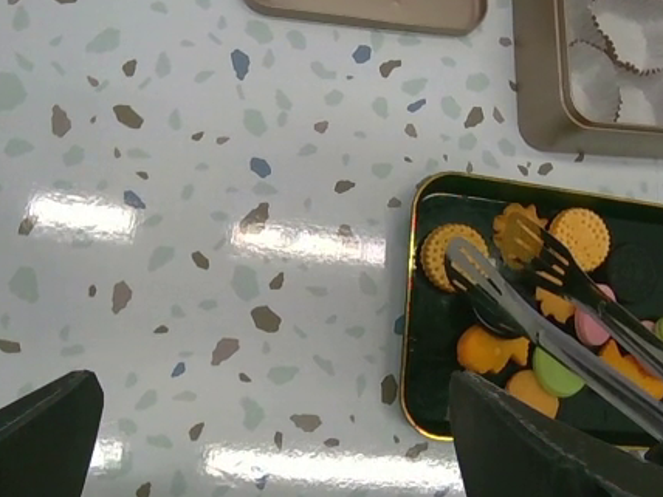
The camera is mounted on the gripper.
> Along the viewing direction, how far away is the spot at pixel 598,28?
46.3 cm
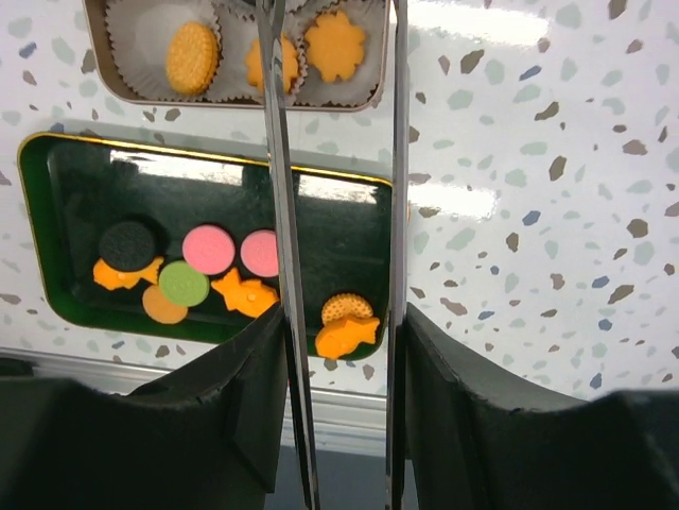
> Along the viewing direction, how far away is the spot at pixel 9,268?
39.4 cm
